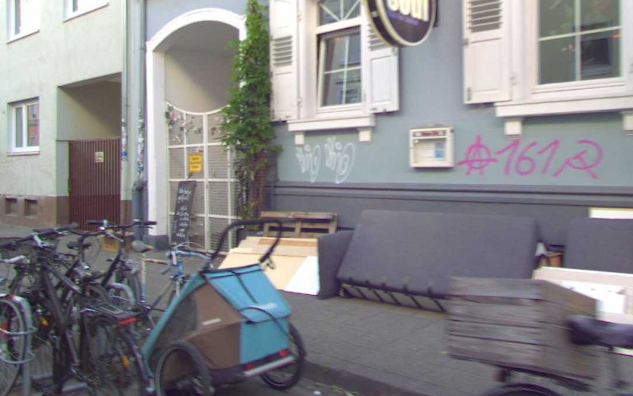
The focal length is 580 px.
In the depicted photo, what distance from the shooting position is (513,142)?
225 inches

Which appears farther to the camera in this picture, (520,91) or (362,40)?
(362,40)

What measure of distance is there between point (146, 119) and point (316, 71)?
3967mm

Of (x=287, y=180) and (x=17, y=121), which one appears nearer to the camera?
(x=287, y=180)

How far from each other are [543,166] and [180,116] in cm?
684

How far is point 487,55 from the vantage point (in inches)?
228

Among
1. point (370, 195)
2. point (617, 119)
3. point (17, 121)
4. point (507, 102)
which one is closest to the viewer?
point (617, 119)

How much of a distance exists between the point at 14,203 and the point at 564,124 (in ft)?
45.9

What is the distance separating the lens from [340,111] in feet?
24.7

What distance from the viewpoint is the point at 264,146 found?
8019 mm

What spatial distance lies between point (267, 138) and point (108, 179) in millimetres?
5336

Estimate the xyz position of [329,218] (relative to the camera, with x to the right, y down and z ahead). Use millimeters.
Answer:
(172, 239, 7212)

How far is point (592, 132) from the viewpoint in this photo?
5193mm

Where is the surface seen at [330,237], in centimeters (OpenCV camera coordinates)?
(18, 47, 728)

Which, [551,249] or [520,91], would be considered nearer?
[551,249]

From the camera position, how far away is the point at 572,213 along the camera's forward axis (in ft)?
17.4

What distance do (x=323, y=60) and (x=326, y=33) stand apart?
37cm

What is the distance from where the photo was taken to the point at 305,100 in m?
7.76

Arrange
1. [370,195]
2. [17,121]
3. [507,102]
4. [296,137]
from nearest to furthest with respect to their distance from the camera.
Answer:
[507,102], [370,195], [296,137], [17,121]

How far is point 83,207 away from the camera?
13.0 meters

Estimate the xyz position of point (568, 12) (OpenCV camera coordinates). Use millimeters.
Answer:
(2442, -1742, 5427)

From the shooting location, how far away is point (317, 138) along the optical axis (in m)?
7.63

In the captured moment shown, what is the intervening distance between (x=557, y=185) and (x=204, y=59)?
7666 mm
